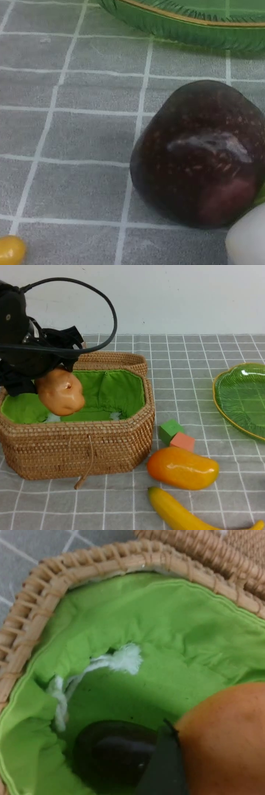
[INFO] the surface at x=19, y=36 observed depth: 39.6 centimeters
[INFO] depth of the surface at x=190, y=173: 24.1 centimeters
[INFO] distance from the surface at x=173, y=114 to the surface at x=250, y=240: 6.3 centimeters
[INFO] Euclidean distance the surface at x=19, y=36 to the surface at x=250, y=179: 20.8 centimeters
[INFO] camera-to-surface at x=182, y=190 distance: 24.4 centimeters
